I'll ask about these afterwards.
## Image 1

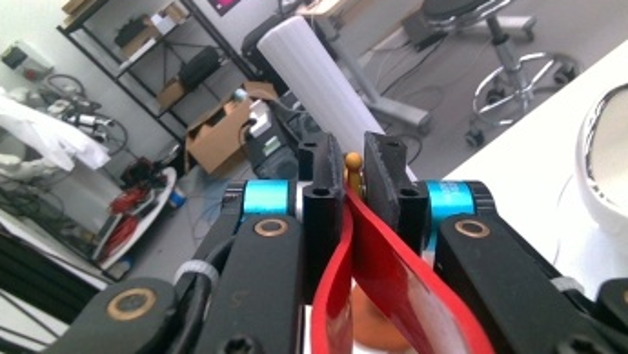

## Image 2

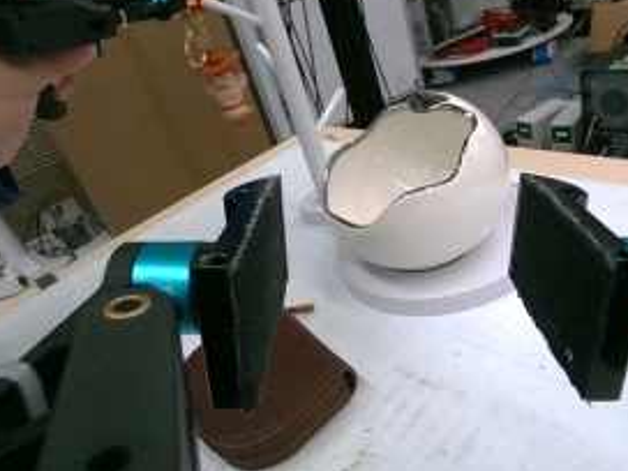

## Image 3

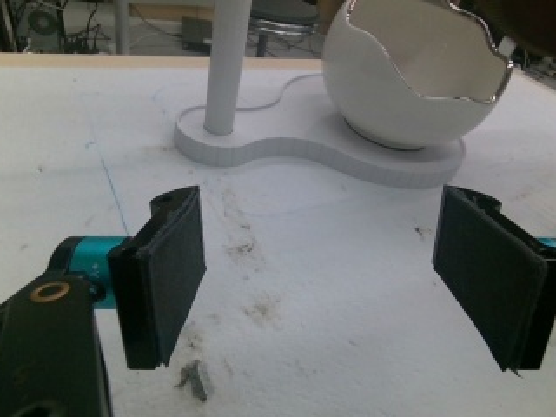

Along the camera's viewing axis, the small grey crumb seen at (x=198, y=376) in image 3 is 0.15 m out.
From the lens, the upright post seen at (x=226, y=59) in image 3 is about 0.23 m away.
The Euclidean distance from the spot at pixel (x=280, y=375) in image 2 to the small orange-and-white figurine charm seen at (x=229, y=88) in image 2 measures 0.25 m.
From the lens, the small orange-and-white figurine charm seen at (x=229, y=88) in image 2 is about 0.44 m away.
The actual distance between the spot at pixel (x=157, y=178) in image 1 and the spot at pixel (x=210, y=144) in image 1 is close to 0.70 m.
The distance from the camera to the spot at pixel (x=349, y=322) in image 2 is 0.36 m.
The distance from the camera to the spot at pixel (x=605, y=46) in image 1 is 1.27 m.
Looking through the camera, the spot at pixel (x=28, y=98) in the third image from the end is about 2.59 m away.
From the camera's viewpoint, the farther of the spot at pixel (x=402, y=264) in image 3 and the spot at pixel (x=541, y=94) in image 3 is the spot at pixel (x=541, y=94) in image 3.
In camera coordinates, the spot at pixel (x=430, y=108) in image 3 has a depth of 0.24 m.
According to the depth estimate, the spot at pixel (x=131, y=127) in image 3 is 0.26 m from the camera.
